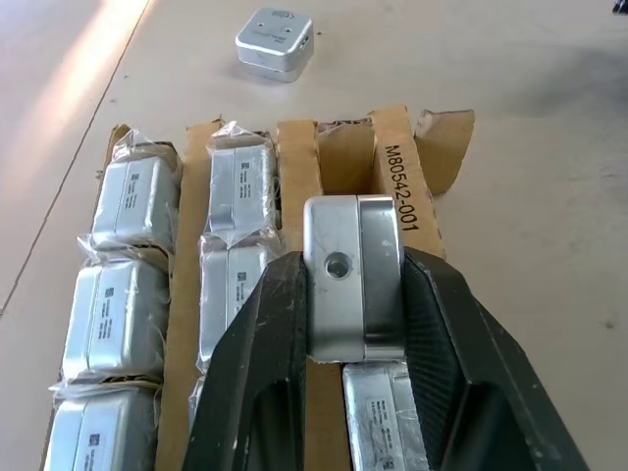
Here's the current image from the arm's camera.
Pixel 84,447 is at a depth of 107 millimeters.
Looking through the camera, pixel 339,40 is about 260 millimeters away.
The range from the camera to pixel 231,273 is 130 millimeters.
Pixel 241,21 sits 270 millimeters from the camera.
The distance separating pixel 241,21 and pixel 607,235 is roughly 259 millimeters.
